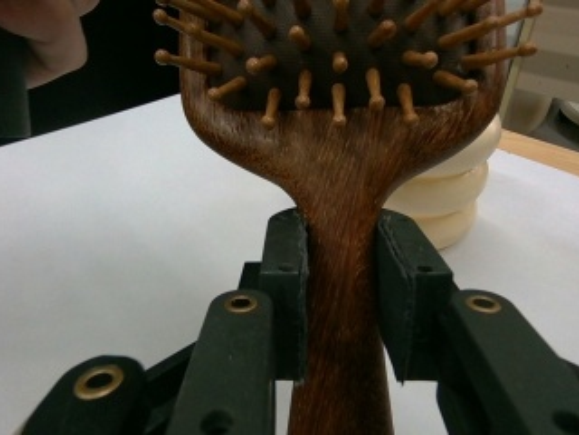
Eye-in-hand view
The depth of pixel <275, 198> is 35.2 cm.
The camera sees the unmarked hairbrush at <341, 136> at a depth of 8.6 cm.
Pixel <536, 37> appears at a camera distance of 121.1 cm.
